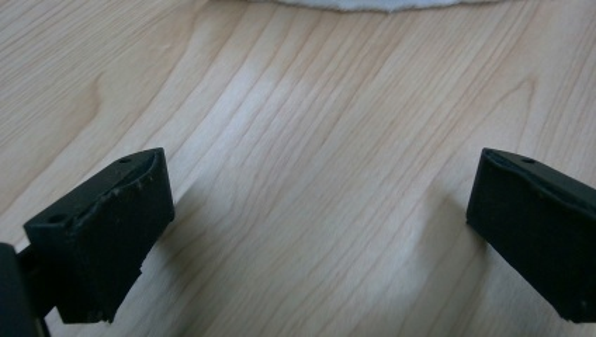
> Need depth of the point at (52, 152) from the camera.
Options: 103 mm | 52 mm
103 mm
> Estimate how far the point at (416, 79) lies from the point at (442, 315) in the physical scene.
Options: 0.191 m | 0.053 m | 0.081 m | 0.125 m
0.081 m
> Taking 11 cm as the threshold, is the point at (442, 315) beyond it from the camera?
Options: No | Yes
No
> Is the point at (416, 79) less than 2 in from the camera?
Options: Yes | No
No
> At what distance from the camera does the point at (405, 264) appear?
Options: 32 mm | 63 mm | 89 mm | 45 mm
89 mm
